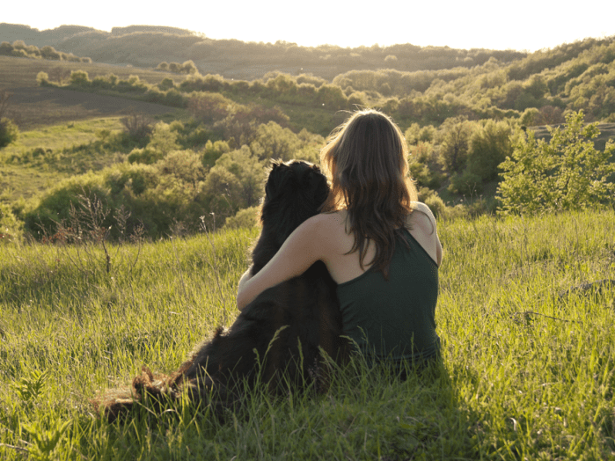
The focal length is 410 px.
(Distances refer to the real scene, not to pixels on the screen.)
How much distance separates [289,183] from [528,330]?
5.62ft

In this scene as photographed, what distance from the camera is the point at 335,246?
2.01m

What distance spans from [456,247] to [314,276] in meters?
3.93

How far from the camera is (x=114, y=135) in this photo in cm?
3163

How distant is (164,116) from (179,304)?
40779 millimetres

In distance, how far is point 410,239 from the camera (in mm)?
2106

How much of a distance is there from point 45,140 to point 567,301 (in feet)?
115

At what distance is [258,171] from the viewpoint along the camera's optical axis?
70.6 ft

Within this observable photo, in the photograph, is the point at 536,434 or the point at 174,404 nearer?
the point at 536,434

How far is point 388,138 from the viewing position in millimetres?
2118

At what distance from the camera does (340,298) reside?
2125 millimetres

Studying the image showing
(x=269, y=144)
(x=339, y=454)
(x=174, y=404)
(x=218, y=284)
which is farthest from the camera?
(x=269, y=144)

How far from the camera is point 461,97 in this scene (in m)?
61.6

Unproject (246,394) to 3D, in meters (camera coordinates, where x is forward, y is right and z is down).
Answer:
(2.04, -0.31, 0.83)

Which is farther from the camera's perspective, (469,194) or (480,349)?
(469,194)

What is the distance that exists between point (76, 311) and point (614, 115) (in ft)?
122

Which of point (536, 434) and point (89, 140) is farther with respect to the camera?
point (89, 140)

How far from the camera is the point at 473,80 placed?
7368 centimetres

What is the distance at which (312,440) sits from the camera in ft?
5.37

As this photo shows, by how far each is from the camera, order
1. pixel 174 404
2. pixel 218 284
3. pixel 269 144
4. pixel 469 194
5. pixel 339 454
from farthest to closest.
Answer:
pixel 269 144
pixel 469 194
pixel 218 284
pixel 174 404
pixel 339 454

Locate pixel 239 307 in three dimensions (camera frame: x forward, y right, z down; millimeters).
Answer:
(2246, -376, 426)

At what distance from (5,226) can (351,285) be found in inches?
572

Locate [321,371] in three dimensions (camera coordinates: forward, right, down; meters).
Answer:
(2.08, 0.07, 0.72)
